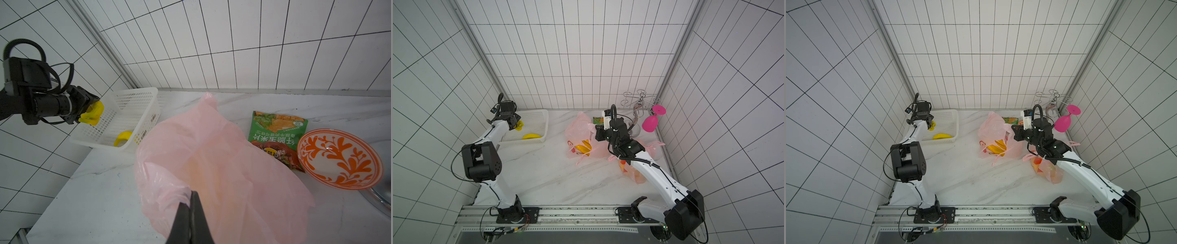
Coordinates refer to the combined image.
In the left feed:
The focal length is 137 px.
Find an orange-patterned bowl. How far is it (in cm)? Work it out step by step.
Pixel: (340, 158)
Edges: (332, 186), (348, 133)
Apparent size = sqrt((348 - 332)^2 + (186 - 133)^2) = 55 px
Real size: about 10.4 cm
Depth = focal length * real size / apparent size = 137 * 10.4 / 55 = 25.9 cm
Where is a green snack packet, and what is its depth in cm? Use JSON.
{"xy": [277, 135], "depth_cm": 34.5}
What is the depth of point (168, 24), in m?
0.47
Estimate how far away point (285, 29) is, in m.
0.35
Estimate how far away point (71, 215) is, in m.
0.46
